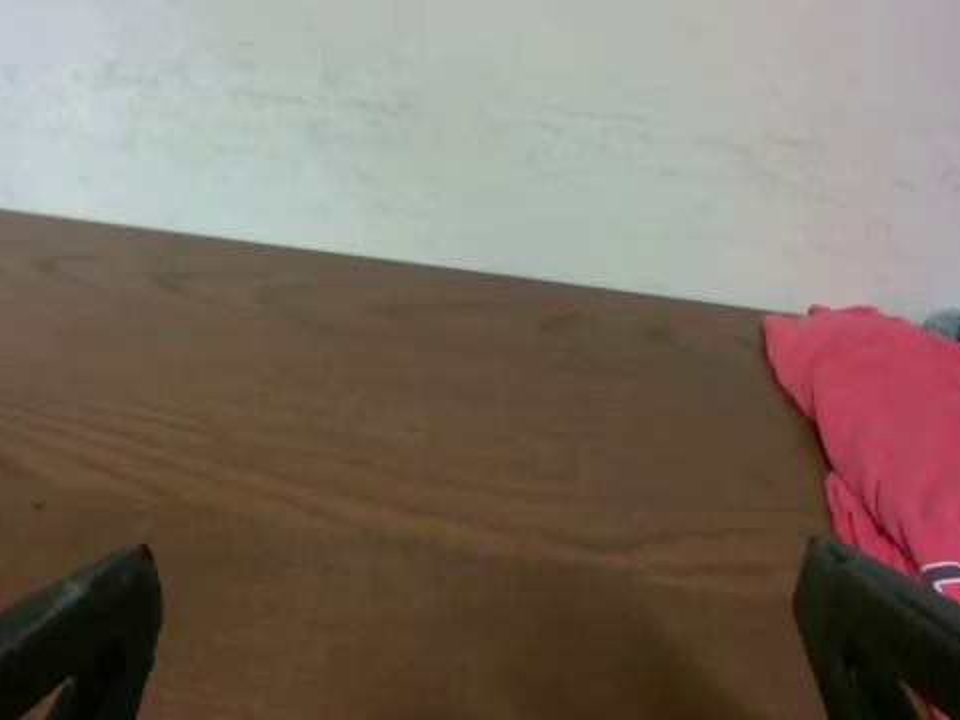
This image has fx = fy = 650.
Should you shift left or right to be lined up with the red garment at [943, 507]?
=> Right
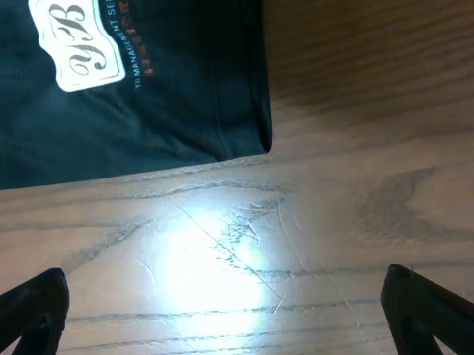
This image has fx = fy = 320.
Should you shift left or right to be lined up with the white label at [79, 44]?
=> Left
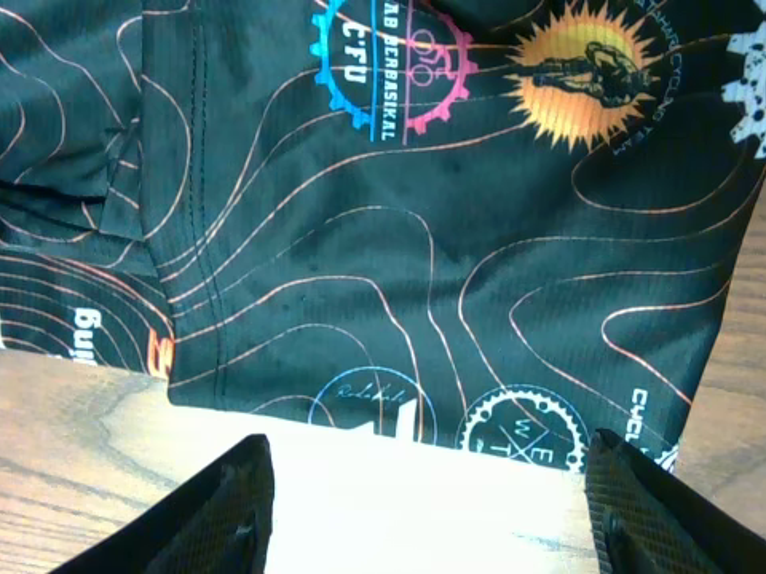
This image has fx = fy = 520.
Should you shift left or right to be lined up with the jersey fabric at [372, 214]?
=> Left
